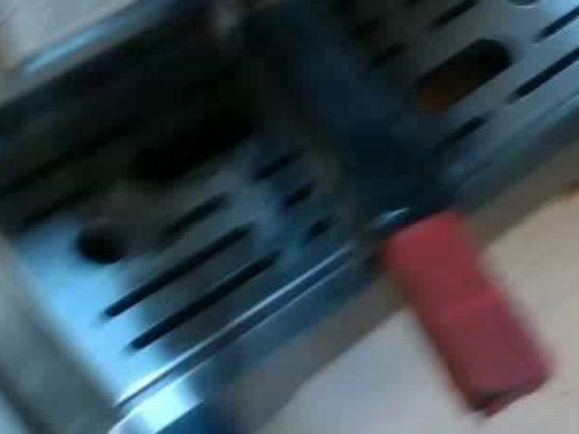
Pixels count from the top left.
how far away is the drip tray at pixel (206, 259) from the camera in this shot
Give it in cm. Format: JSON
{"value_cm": 41.9}
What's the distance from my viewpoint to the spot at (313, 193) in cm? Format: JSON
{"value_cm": 43.6}
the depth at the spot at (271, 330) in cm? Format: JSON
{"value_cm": 40.7}
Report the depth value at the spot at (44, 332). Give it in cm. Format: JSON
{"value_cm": 40.1}
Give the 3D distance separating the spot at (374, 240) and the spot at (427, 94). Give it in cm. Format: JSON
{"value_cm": 8.1}
